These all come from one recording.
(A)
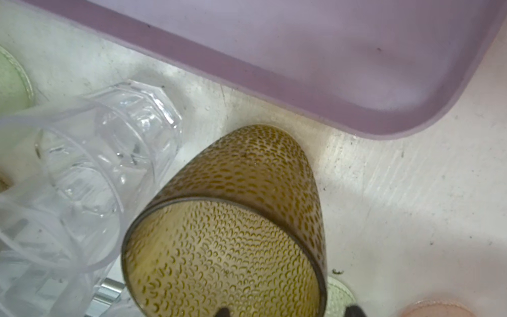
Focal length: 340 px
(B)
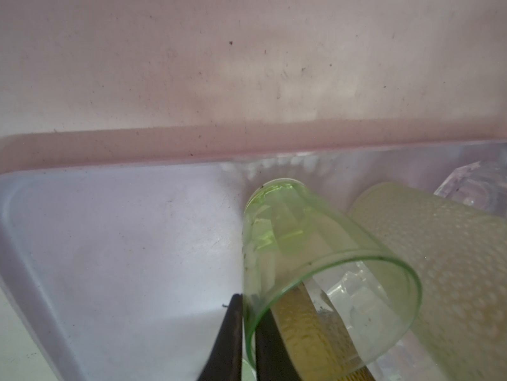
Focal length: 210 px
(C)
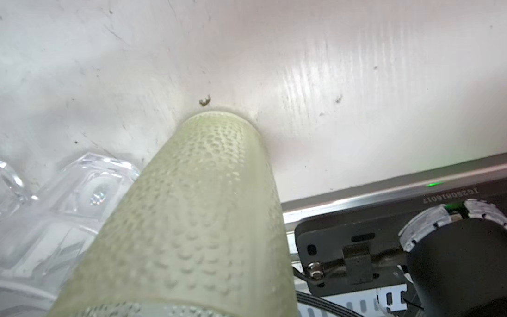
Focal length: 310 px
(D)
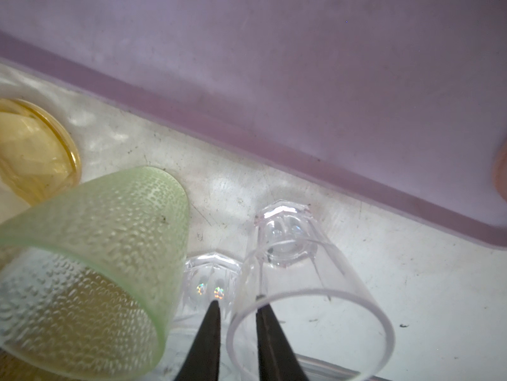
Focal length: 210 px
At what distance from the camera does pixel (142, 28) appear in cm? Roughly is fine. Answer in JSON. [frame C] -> {"answer_cm": 15}
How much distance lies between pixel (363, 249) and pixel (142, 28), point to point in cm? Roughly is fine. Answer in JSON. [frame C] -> {"answer_cm": 18}
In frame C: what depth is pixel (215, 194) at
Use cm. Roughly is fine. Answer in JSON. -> {"answer_cm": 11}
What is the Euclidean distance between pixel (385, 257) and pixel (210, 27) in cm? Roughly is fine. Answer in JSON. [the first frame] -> {"answer_cm": 16}
